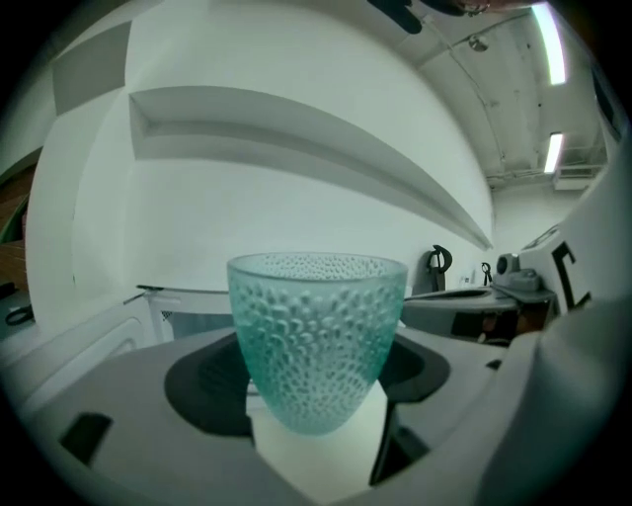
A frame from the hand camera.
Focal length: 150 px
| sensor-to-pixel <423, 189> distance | 0.726 m |
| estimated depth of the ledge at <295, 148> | 0.461 m |
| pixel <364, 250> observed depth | 0.609 m |
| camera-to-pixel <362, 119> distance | 0.387 m |
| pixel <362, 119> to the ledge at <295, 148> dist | 0.253 m |
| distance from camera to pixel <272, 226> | 0.451 m |
